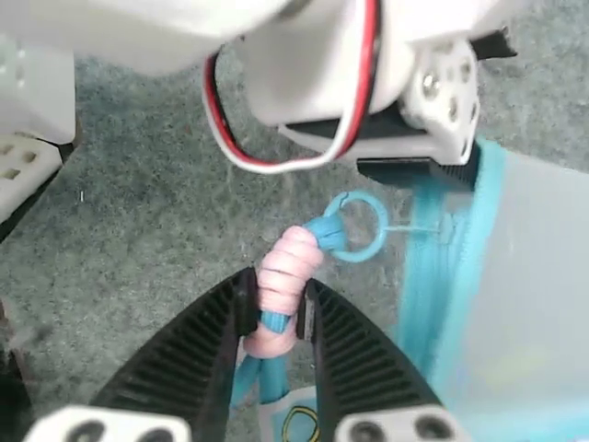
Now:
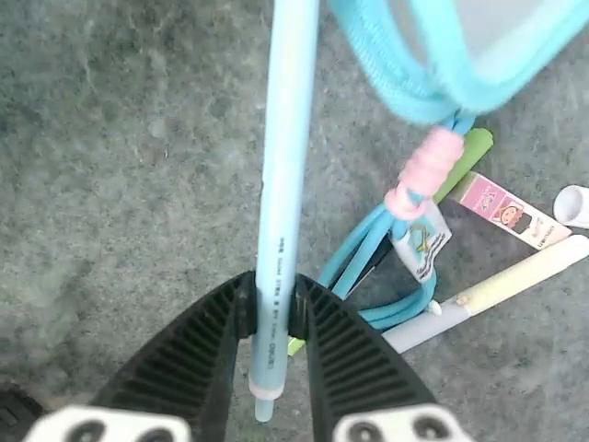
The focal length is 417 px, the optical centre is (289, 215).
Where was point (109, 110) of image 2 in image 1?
[234, 208]
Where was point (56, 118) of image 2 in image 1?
[188, 201]
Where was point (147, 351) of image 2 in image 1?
on the gripper
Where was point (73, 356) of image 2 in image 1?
hidden
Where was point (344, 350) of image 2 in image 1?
on the gripper
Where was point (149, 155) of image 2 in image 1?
[252, 253]
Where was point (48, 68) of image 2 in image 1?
[198, 161]
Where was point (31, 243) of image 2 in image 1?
[121, 300]
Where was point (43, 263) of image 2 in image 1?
[123, 322]
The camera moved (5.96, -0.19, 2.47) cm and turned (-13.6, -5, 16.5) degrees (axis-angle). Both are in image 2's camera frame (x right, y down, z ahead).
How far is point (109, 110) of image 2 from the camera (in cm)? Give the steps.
In image 1: (234, 208)
Lens distortion: small
Without the rotation = (234, 208) rotated by (13.6, 5, -16.5) degrees = (255, 120)
Parallax in x = 255 − 109 = 146 px
Pixels from centre = 255 − 289 = -34 px
Depth = (focal length × move right − pixels from centre × move ahead) / parallax = (417 × 5.96 − (-34) × 2.47) / 146 = (2485.32 − (-83.98)) / 146 = 2569.3 / 146 = 17.6 cm
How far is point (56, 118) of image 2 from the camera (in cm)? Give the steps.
In image 1: (188, 201)
Lens distortion: small
Without the rotation = (188, 201) rotated by (13.6, 5, -16.5) degrees = (209, 127)
Parallax in x = 209 − 56 = 153 px
Pixels from centre = 209 − 289 = -80 px
Depth = (focal length × move right − pixels from centre × move ahead) / parallax = (417 × 5.96 − (-80) × 2.47) / 153 = (2485.32 − (-197.6)) / 153 = 2682.92 / 153 = 17.5 cm
